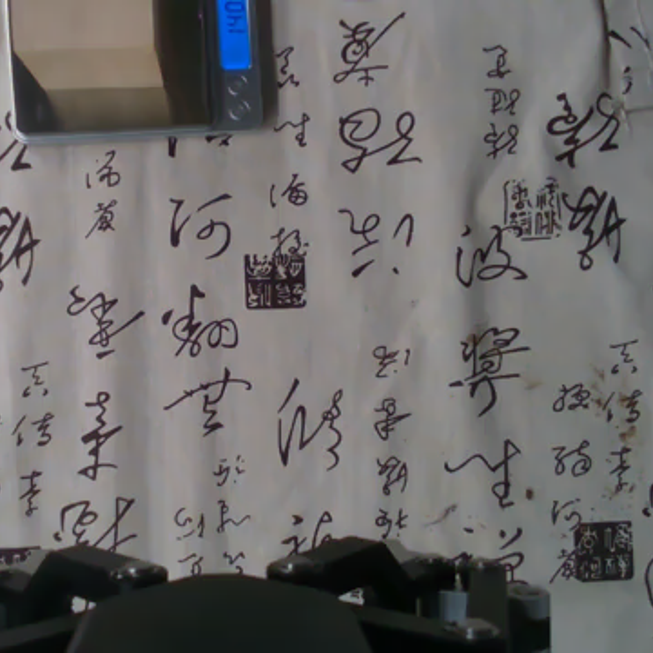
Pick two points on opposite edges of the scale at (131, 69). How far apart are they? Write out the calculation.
Physical size ≈ 12.9 cm
Edges: (11, 73), (269, 62)
Size in pixels = √((269 − 11)² + (73 − 62)²) = 258 px
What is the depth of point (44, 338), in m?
0.416
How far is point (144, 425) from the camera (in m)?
0.416
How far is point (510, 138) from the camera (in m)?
0.420
